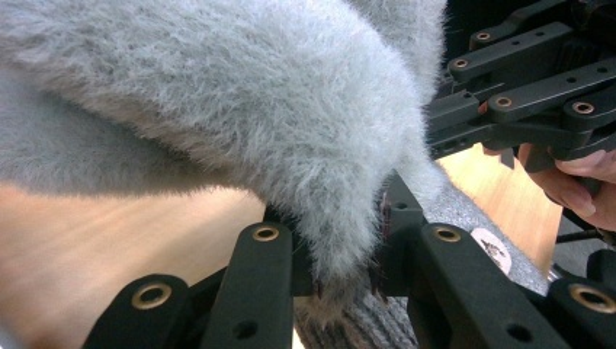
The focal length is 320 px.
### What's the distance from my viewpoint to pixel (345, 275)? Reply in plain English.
78 mm from the camera.

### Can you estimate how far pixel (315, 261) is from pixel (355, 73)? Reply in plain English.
Best guess: 48 mm.

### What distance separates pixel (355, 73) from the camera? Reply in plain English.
Somewhere near 79 mm.

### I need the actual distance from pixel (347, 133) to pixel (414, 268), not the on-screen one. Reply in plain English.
Roughly 35 mm.

